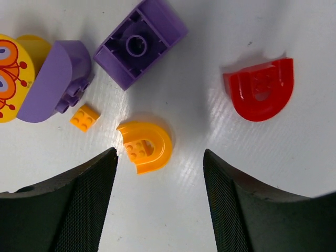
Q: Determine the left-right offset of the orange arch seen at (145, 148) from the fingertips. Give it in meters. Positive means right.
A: -0.013
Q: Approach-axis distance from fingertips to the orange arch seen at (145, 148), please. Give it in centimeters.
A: 1.8
